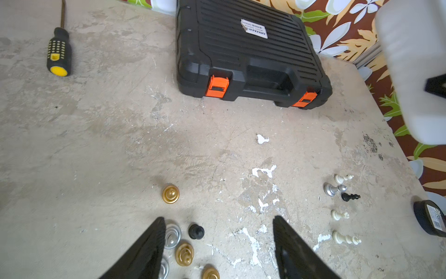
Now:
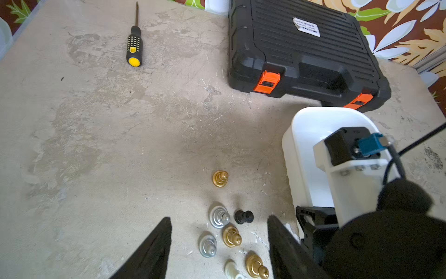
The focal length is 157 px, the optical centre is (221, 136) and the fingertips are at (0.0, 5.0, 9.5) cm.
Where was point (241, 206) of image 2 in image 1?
[195, 220]
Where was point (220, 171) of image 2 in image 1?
[170, 187]
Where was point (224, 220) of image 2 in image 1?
[176, 238]
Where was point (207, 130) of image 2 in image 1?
[156, 142]
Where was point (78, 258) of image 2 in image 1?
out of view
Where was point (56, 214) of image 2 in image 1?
out of view
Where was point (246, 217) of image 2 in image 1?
[196, 234]
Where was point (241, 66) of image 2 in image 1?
[186, 72]
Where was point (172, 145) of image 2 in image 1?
[113, 165]
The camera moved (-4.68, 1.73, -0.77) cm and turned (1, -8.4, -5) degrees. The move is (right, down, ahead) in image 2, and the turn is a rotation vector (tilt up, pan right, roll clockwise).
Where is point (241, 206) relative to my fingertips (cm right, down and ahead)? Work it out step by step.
Match in image 1: (195, 220)
Lens distortion: small
With the camera's turn undone = (195, 220) rotated by (-1, 8.4, 5) degrees = (211, 221)
Parallax in x = 211 - 241 = -30 px
Pixels from centre = 211 - 221 = -10 px
Depth = (focal length · move right - pixels from centre · move ahead) / parallax = (157 · (-4.68) - (-10) · (-0.77)) / (-30) = (-734.76 - 7.7) / (-30) = -742.46 / (-30) = 24.7 cm
Right of the camera ≈ 3.1 cm
Down from the camera ≈ 10.4 cm
From the fingertips = (right, down, depth) - fingertips = (3.1, 10.4, 24.7) - (0.0, 5.0, 9.5) = (3.1, 5.4, 15.2) cm
Between the fingers? no
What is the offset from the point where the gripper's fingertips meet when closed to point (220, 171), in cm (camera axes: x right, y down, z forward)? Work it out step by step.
Match in image 1: (170, 187)
Lens distortion: small
With the camera's turn undone = (170, 187) rotated by (-1, 8.4, 5) degrees = (190, 185)
Parallax in x = 190 - 220 = -30 px
Pixels from centre = 190 - 221 = -31 px
Depth = (focal length · move right - pixels from centre · move ahead) / parallax = (157 · (-4.68) - (-31) · (-0.77)) / (-30) = (-734.76 - 23.87) / (-30) = -758.63 / (-30) = 25.3 cm
Right of the camera ≈ -0.1 cm
Down from the camera ≈ 5.3 cm
From the fingertips = (right, down, depth) - fingertips = (-0.1, 5.3, 25.3) - (0.0, 5.0, 9.5) = (-0.1, 0.3, 15.8) cm
Between the fingers? no
